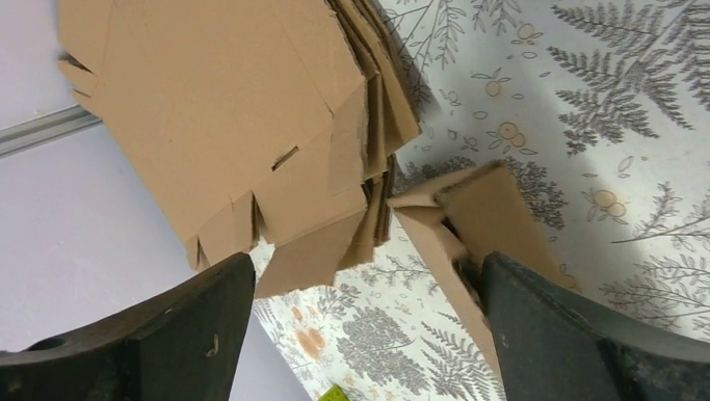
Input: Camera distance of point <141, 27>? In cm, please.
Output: Approx. 46.7 cm
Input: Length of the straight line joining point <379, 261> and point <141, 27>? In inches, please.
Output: Approx. 13.4 in
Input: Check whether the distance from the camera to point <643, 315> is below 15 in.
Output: Yes
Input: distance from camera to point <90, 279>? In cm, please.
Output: Approx. 69.6 cm
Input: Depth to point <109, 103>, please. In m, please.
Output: Approx. 0.633 m
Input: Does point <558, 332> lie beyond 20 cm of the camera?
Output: No
